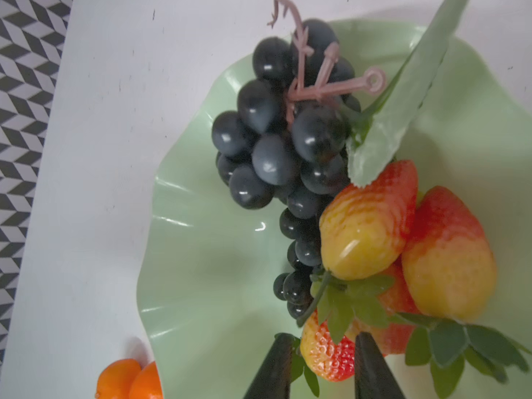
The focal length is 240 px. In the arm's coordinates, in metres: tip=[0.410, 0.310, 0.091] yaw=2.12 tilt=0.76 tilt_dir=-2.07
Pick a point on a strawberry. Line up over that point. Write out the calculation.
Strawberry: pixel (327, 359)
Spot straight below the gripper: (322, 333)
Gap right in the picture ~ -0.007 m (measured in the arm's xy plane; from this camera angle, the point appears right of the landing spot)
Gap up in the picture ~ -0.018 m
Picture right, in the arm's axes = (cos(yaw), sin(yaw)) = (cos(2.12), sin(2.12)) = (-0.522, 0.853)
Picture up, in the arm's axes = (-sin(yaw), cos(yaw)) = (-0.853, -0.522)
Move = gap right * picture right + gap up * picture up = -0.007 * (-0.522, 0.853) + (-0.018) * (-0.853, -0.522) = (0.019, 0.003) m
Goal = tip + move = (0.410, 0.310) + (0.019, 0.003) = (0.429, 0.313) m
Length of the move = sqrt(0.019**2 + 0.003**2) = 0.019 m
Lined up already (within 0.02 m)? 0.019 < 0.02, so yes
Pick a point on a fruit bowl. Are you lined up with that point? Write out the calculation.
Fruit bowl: pixel (189, 264)
Spot straight below the gripper: (322, 333)
Gap right in the picture ~ -0.109 m
Gap up in the picture ~ 0.022 m
Picture right, in the arm's axes = (cos(yaw), sin(yaw)) = (cos(2.12), sin(2.12)) = (-0.522, 0.853)
Picture up, in the arm's axes = (-sin(yaw), cos(yaw)) = (-0.853, -0.522)
Move = gap right * picture right + gap up * picture up = -0.109 * (-0.522, 0.853) + 0.022 * (-0.853, -0.522) = (0.038, -0.104) m
Goal = tip + move = (0.410, 0.310) + (0.038, -0.104) = (0.448, 0.206) m
Length of the move = sqrt(0.038**2 + (-0.104)**2) = 0.111 m
Lined up (within 0.02 m)? 0.111 >= 0.02, so no
